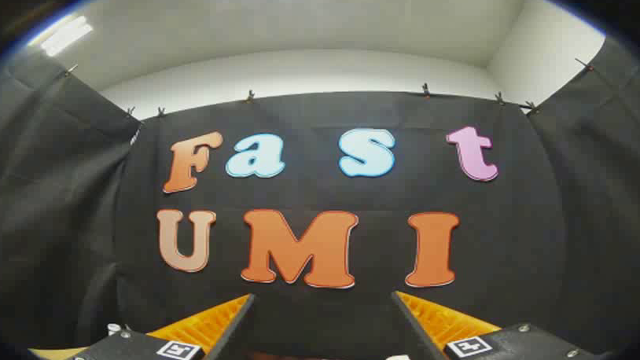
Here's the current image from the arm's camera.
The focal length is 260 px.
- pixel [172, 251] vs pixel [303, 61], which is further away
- pixel [303, 61]
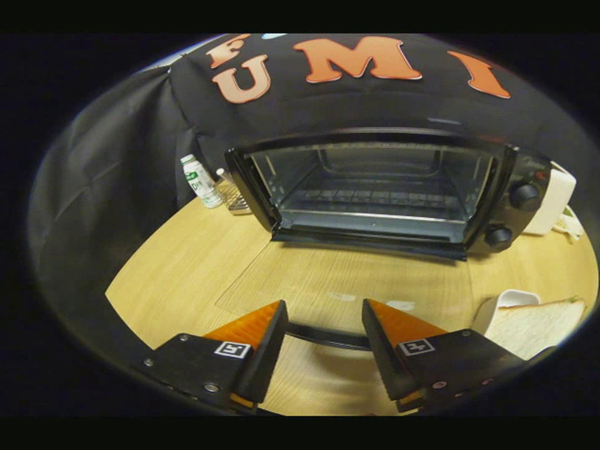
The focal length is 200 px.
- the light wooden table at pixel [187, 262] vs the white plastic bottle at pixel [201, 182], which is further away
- the white plastic bottle
